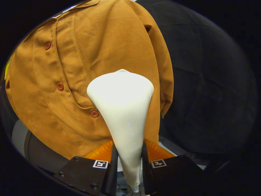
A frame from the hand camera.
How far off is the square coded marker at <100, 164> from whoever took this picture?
roughly 5.7cm
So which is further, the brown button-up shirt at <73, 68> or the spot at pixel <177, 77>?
the spot at pixel <177, 77>
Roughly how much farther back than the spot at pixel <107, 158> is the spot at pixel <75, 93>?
roughly 5.2cm
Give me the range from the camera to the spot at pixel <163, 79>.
roughly 20.8cm
